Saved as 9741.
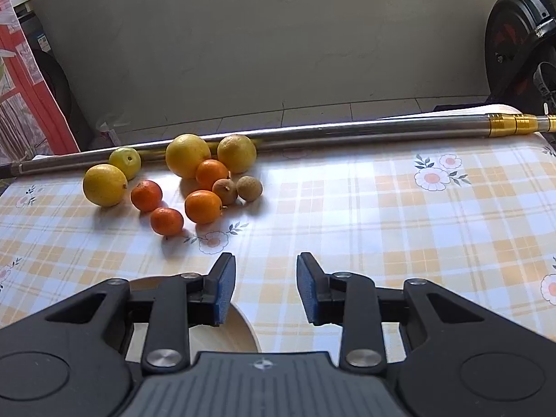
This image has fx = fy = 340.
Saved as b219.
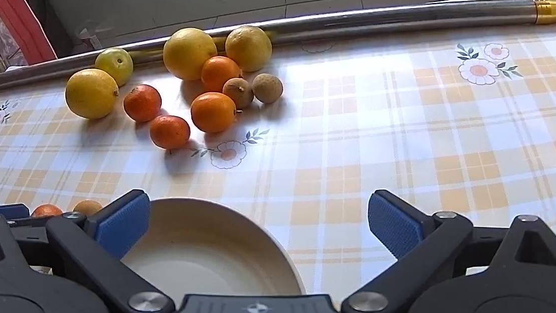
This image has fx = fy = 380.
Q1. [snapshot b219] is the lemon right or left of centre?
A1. Left.

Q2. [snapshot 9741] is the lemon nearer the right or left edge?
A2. Left.

